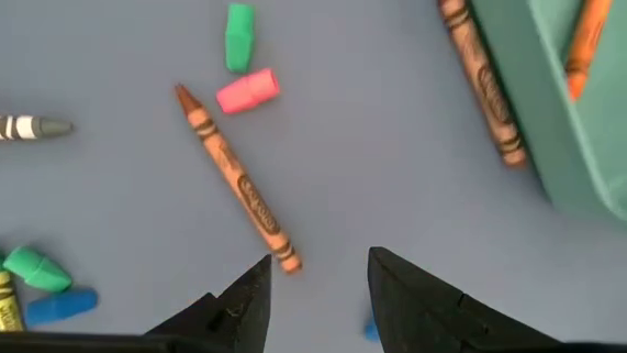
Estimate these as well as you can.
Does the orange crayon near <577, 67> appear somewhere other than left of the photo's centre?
yes
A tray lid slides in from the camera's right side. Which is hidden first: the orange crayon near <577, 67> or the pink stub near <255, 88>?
the orange crayon
